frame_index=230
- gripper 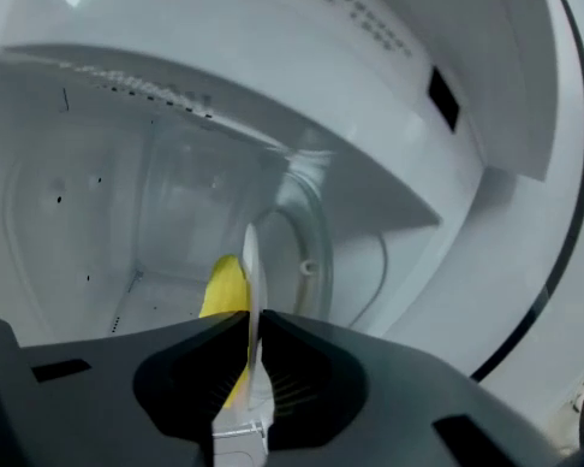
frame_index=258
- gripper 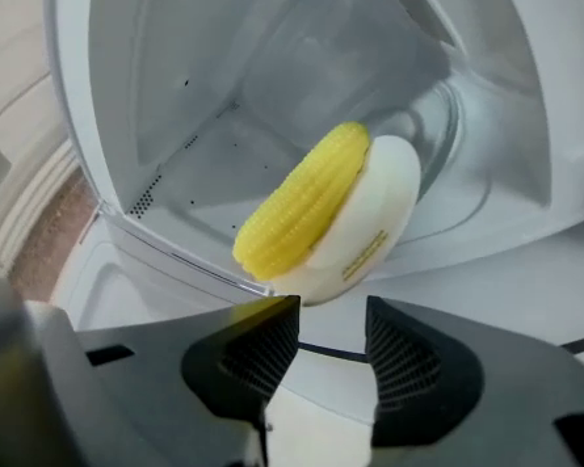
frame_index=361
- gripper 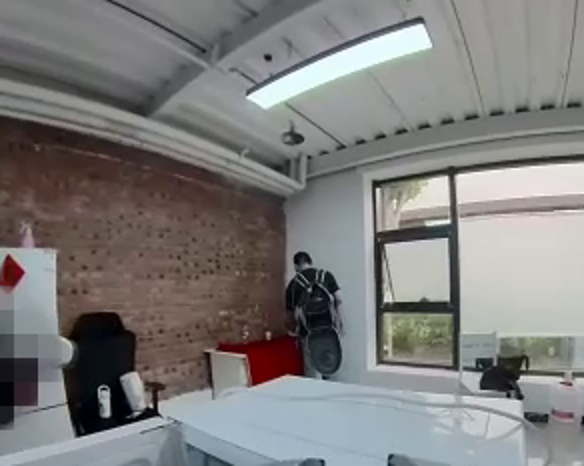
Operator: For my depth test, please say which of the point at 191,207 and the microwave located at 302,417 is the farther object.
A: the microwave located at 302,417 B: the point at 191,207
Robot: B
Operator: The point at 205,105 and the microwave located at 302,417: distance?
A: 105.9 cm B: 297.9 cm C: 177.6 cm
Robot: B
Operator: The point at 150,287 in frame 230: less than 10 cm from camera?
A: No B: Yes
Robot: A
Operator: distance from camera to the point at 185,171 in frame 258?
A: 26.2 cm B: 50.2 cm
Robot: A
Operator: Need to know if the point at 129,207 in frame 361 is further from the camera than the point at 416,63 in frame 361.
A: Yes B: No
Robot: A
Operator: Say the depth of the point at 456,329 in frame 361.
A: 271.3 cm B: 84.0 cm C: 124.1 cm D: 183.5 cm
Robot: A
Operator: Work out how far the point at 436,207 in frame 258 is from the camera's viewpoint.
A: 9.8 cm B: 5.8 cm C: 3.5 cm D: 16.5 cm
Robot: A
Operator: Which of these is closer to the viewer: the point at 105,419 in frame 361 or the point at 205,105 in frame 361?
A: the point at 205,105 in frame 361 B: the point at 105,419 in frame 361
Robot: B
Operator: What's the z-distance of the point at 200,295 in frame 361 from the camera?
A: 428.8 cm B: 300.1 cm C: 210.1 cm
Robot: B
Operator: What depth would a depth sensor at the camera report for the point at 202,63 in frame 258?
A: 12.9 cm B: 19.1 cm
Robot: B
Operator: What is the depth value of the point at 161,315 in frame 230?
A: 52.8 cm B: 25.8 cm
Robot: B
